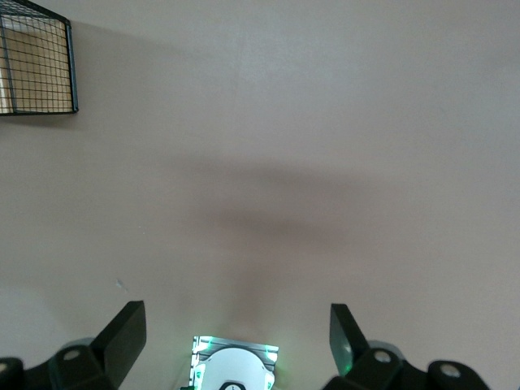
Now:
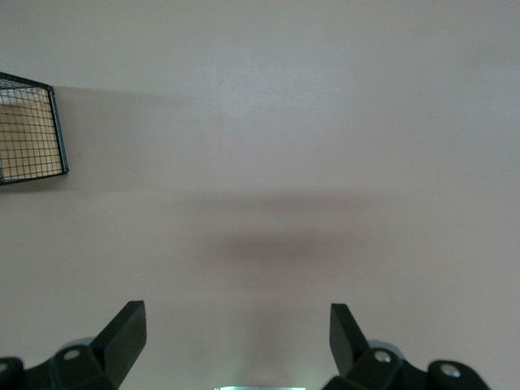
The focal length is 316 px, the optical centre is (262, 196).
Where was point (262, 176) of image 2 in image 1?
[268, 144]
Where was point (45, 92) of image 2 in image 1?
[62, 25]
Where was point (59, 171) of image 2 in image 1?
[69, 109]
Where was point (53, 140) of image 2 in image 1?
[65, 77]
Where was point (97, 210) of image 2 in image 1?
[102, 153]
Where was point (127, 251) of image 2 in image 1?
[127, 198]
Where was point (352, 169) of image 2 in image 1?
[356, 150]
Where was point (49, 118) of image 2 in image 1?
[64, 53]
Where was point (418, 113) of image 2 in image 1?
[431, 105]
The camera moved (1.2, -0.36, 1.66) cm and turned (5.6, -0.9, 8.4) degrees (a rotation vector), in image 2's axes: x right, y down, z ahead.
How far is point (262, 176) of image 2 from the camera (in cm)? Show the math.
In image 1: (268, 144)
Lens distortion: small
Corrected for the turn = (268, 144) rotated by (-5.6, 0.9, -8.4) degrees = (268, 175)
Parallax in x = 268 − 262 = 6 px, too small to triangulate
Estimated depth ≈ 58.0 cm
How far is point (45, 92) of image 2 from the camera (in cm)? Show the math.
In image 1: (62, 25)
Lens distortion: small
Corrected for the turn = (62, 25) rotated by (-5.6, 0.9, -8.4) degrees = (58, 93)
Parallax in x = 58 − 45 = 13 px
Pixels from centre = 58 − 262 = -204 px
Depth = (focal length × move right − pixels from centre × move ahead) ÷ parallax = (316 × 1.2 − (-204) × 1.66) ÷ 13 = (379.2 − (-338.64)) ÷ 13 = 717.84 ÷ 13 = 55.2 cm
